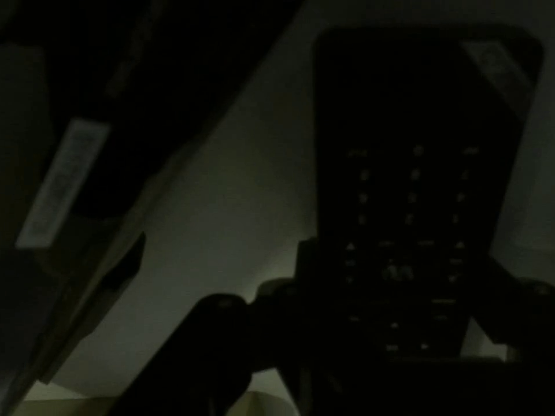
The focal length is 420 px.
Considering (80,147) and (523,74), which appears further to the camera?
(523,74)

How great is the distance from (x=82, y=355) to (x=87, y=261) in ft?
0.494

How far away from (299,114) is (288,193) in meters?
0.029

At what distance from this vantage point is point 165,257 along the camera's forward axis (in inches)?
6.63

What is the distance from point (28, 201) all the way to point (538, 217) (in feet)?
0.470

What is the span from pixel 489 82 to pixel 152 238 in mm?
125

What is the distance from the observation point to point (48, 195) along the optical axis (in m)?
0.073

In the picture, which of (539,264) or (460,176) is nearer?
(460,176)

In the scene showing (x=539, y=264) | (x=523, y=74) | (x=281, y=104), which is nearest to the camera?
(x=523, y=74)

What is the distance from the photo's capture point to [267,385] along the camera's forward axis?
234 millimetres

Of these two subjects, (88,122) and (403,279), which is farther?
(403,279)

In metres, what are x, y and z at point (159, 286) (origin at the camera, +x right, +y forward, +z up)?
(-0.048, 0.179, -0.033)

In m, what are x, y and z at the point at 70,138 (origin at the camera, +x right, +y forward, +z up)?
(-0.030, 0.066, 0.010)

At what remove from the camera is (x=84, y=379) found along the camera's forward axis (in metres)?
0.234

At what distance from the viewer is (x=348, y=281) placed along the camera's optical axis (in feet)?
0.471

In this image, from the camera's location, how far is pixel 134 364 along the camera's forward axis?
0.221m

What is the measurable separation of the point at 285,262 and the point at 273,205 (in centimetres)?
2.7

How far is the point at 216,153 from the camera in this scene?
138 mm

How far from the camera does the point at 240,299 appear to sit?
0.397ft

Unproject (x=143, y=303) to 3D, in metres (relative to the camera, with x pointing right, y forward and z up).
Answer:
(-0.057, 0.187, -0.041)

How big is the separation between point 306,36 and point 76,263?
78 mm

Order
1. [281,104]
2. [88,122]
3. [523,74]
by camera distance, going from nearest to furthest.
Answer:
1. [88,122]
2. [523,74]
3. [281,104]

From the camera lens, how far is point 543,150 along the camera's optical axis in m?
0.123
